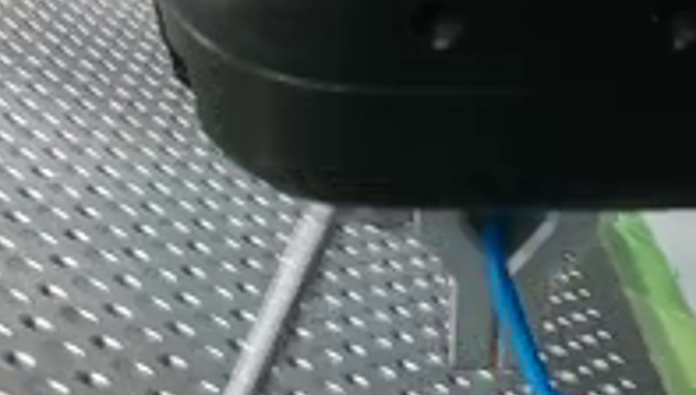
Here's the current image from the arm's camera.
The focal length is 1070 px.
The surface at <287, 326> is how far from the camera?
About 21 cm.

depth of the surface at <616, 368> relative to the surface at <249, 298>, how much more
About 6 cm.

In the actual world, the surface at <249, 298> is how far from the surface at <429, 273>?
About 10 cm.

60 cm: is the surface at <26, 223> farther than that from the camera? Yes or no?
No.

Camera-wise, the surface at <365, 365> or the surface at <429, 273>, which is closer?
The surface at <365, 365>.

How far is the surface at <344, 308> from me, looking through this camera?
About 39 cm.

